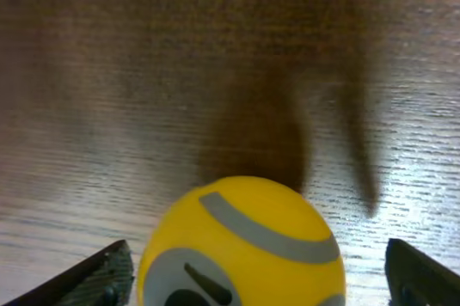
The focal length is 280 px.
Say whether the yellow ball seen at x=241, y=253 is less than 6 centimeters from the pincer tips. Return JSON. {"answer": true}
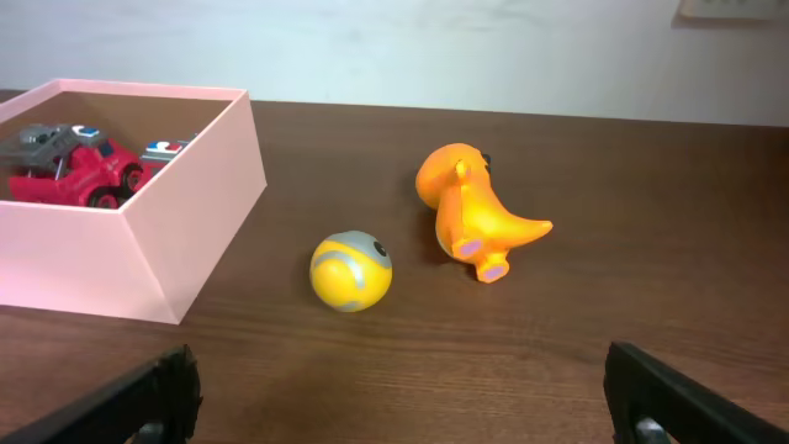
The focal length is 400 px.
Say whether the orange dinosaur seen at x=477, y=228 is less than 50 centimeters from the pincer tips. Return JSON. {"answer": true}
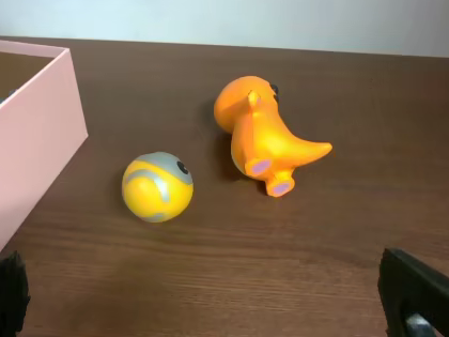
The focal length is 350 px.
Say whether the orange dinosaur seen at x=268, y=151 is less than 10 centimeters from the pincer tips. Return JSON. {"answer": false}
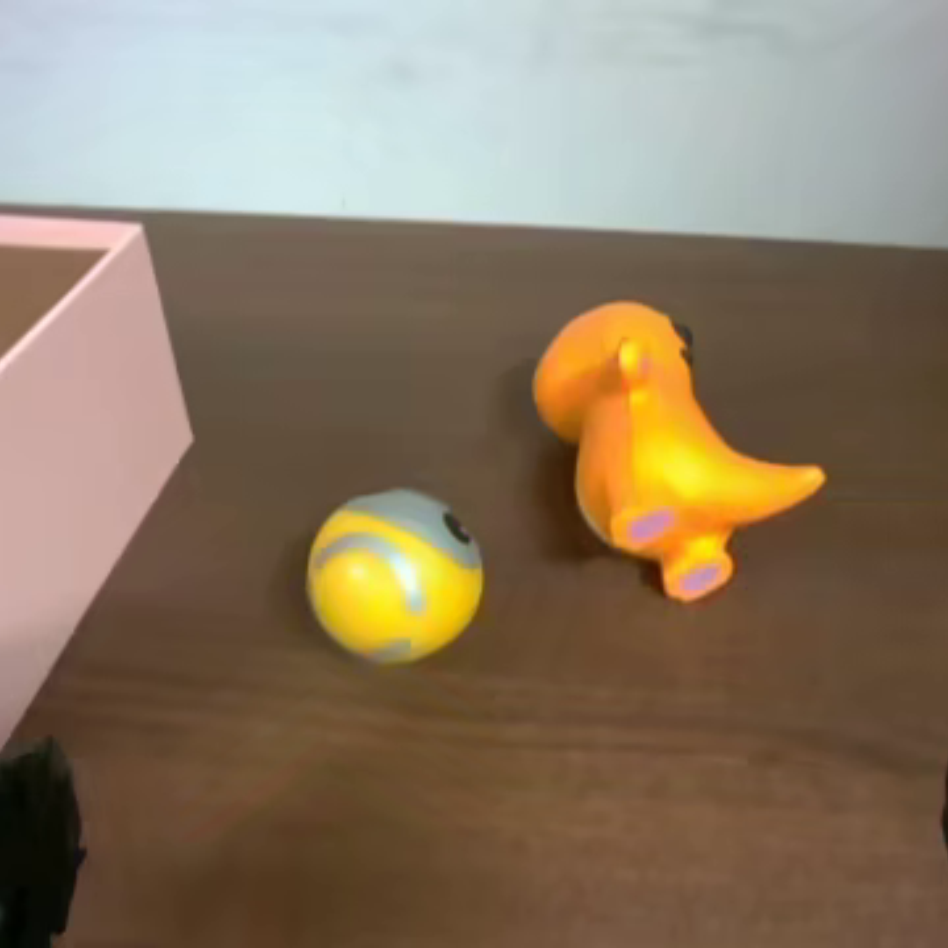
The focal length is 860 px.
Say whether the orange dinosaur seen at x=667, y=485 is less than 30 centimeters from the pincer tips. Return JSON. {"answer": true}
